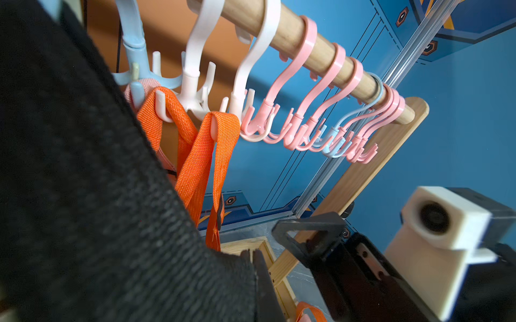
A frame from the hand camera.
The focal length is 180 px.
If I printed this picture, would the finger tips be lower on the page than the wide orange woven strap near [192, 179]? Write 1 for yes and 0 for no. 1.
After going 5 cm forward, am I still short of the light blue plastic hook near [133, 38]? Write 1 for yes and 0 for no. 1
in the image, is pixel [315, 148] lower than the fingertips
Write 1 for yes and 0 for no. 0.
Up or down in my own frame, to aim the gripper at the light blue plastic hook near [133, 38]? In the gripper's own frame, the vertical direction toward the light blue plastic hook near [133, 38] is up.
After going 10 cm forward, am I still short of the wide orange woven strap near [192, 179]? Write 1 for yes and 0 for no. 0
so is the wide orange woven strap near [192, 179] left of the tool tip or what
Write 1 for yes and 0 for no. 1
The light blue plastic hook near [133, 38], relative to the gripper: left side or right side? It's left for the light blue plastic hook near [133, 38].
